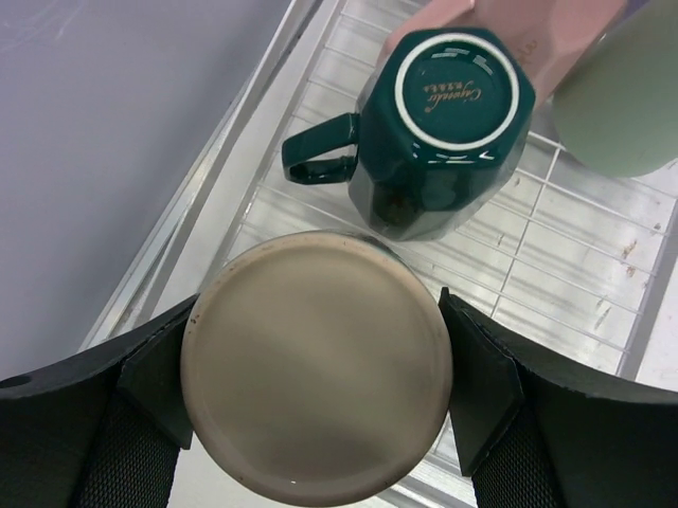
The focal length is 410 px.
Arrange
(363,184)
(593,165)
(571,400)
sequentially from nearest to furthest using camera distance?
(571,400) < (363,184) < (593,165)

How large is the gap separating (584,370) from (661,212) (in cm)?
29.8

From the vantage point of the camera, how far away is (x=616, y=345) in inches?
11.40

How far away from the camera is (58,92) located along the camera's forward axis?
19.7 centimetres

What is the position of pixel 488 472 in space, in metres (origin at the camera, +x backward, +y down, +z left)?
(-0.095, 0.050, -0.033)

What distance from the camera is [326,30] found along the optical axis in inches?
12.84

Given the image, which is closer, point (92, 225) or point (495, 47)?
point (495, 47)

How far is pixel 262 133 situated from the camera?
31.5 cm

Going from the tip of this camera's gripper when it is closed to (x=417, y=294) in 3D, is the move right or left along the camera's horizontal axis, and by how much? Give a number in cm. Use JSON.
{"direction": "right", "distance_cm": 2.7}

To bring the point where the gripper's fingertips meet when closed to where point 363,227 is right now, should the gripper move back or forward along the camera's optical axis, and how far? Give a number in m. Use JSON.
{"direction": "forward", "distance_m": 0.157}

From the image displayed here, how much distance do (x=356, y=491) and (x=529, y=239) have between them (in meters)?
0.248

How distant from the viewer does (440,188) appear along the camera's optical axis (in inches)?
6.52

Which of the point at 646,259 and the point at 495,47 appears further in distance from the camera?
the point at 646,259

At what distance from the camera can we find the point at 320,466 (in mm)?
107

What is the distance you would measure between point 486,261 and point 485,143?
0.540ft

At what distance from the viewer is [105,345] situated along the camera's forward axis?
0.320 feet

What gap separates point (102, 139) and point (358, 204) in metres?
0.153

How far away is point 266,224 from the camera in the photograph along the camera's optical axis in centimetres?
30.6

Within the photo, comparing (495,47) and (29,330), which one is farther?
(29,330)

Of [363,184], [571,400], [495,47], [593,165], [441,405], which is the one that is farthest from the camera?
[593,165]

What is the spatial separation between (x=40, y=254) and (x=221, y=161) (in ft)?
0.426

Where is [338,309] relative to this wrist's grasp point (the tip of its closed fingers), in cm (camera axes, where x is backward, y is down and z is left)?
(3.9, -1.1, -0.6)

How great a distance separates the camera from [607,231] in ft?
0.991

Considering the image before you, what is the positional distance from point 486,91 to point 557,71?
8.7cm

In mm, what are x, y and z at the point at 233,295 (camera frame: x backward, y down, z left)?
(-110, 10, 30)

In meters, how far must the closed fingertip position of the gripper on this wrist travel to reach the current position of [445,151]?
0.077

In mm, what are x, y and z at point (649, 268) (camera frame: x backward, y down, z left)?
(-298, 8, -222)
